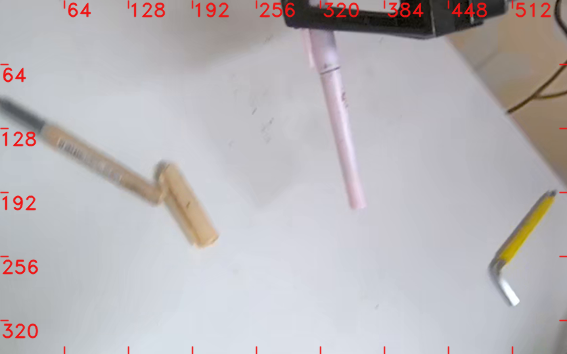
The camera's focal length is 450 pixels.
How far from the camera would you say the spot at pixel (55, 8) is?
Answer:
32.2 cm
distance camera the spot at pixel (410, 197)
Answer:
43.2 cm
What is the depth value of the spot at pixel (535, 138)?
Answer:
65.8 cm
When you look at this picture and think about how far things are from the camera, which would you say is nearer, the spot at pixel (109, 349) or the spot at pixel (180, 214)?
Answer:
the spot at pixel (109, 349)
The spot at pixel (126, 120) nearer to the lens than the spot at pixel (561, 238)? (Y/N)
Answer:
Y
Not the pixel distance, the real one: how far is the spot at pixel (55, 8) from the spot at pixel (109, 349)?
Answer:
23.0 cm
